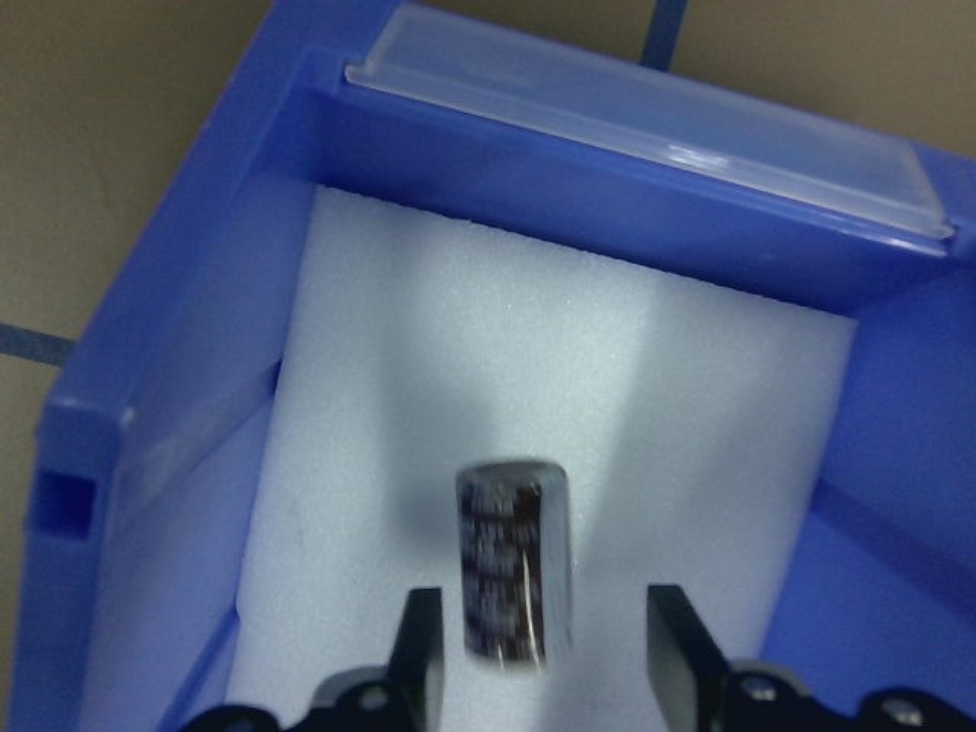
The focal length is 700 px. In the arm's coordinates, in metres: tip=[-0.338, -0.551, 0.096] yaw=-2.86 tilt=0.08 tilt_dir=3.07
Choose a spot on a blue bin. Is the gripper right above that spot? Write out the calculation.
Blue bin: pixel (773, 202)
Where the gripper would land: (531, 580)
Gap right in the picture ≈ 0.063 m
Gap up in the picture ≈ 0.096 m
Picture right, in the arm's axes = (cos(yaw), sin(yaw)) = (cos(-2.86), sin(-2.86)) = (-0.961, -0.278)
Picture up, in the arm's axes = (-sin(yaw), cos(yaw)) = (0.278, -0.961)
Move = gap right × picture right + gap up × picture up = 0.063 × (-0.961, -0.278) + 0.096 × (0.278, -0.961) = (-0.034, -0.110) m
Goal = tip + move = (-0.338, -0.551) + (-0.034, -0.110) = (-0.372, -0.661) m
Length of the move = √((-0.034)² + (-0.110)²) = 0.115 m
Lined up (within 0.02 m)? 0.115 ≥ 0.02, so no
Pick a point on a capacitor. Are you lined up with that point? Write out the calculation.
Capacitor: pixel (513, 504)
Where the gripper would land: (531, 580)
Gap right in the picture ≈ -0.004 m
Gap up in the picture ≈ 0.020 m
Picture right, in the arm's axes = (cos(yaw), sin(yaw)) = (cos(-2.86), sin(-2.86)) = (-0.961, -0.278)
Picture up, in the arm's axes = (-sin(yaw), cos(yaw)) = (0.278, -0.961)
Move = gap right × picture right + gap up × picture up = -0.004 × (-0.961, -0.278) + 0.020 × (0.278, -0.961) = (0.009, -0.018) m
Goal = tip + move = (-0.338, -0.551) + (0.009, -0.018) = (-0.329, -0.569) m
Length of the move = √(0.009² + (-0.018)²) = 0.02012 m
Lined up (within 0.02 m)? 0.02012 ≥ 0.02, so no
